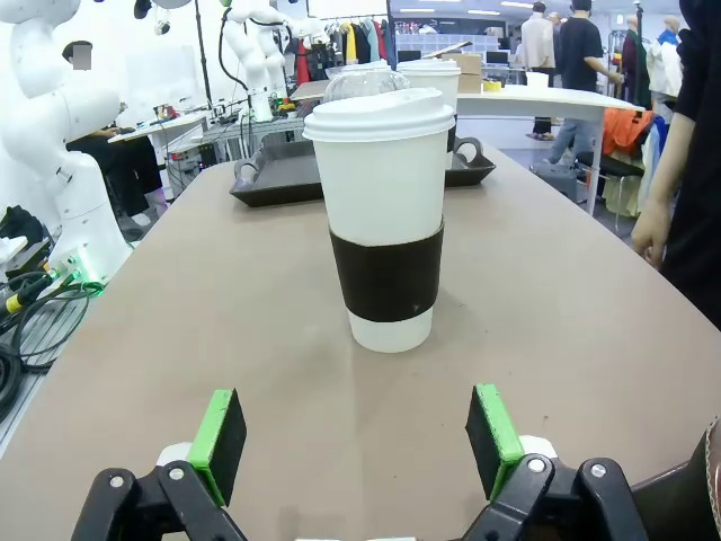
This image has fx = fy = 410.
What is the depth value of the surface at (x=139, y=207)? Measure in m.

Roughly 2.610 metres from the viewpoint.

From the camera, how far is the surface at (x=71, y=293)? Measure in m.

Around 0.649 metres.

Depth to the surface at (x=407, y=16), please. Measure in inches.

Looks like 179.4 inches.

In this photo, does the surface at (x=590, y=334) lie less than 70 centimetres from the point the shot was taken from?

yes

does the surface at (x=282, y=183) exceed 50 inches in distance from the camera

no

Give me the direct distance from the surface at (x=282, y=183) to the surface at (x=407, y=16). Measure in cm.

About 518.4 centimetres apart.

